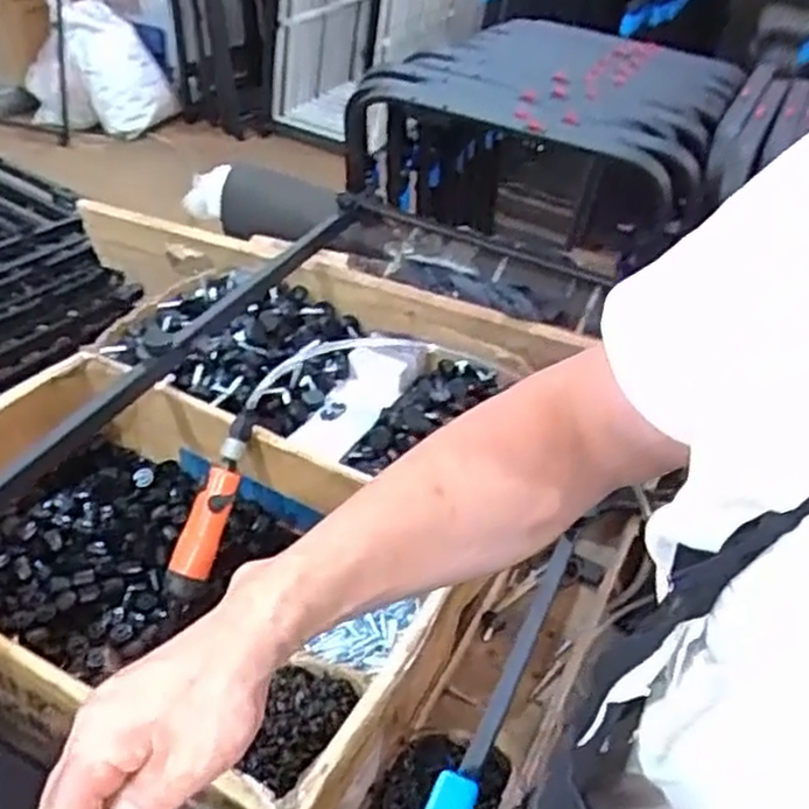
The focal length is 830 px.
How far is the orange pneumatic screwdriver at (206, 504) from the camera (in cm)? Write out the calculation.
Edge pixels: (252, 410), (177, 598)
Real size across the view ≈ 21.2 cm
Size in the image = √((252 - 177)² + (598 - 410)²) = 202 px
Depth = focal length × real size / size in the image = 830 × 21.2 / 202 = 87.1 cm
